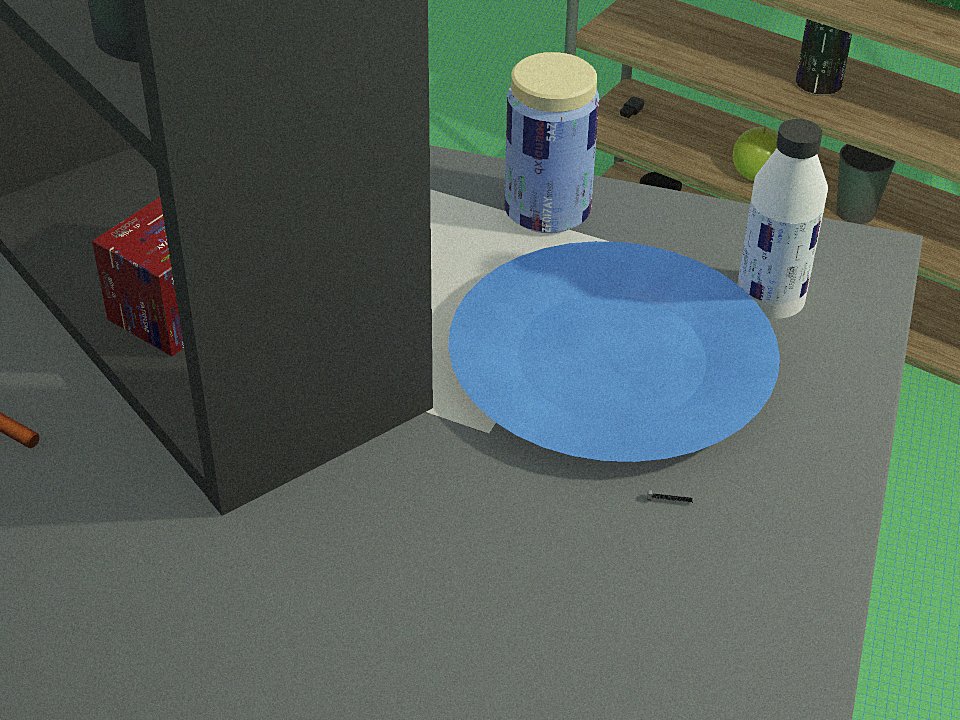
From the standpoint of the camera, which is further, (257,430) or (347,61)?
(257,430)

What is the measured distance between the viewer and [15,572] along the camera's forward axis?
953mm

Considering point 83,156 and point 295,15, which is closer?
point 295,15

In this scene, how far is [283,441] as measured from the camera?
98.6 cm

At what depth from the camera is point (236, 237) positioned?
86.2 cm

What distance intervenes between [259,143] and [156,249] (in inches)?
9.40

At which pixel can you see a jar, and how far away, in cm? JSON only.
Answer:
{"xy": [550, 142], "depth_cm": 114.9}

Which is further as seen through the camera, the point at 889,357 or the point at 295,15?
the point at 889,357

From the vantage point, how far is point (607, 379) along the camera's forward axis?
1083 mm

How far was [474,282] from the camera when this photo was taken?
3.830 ft

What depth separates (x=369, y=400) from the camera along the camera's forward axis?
1.02 metres

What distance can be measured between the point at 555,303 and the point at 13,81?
0.44 m

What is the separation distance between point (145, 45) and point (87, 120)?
0.48m

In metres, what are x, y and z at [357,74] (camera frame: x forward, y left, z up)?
(0.851, 0.068, 0.159)

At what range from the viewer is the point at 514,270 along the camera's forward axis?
45.50 inches

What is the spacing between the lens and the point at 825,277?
117.8 centimetres

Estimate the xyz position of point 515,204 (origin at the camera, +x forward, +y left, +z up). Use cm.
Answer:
(120.3, -2.8, 12.2)

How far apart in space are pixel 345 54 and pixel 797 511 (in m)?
0.42
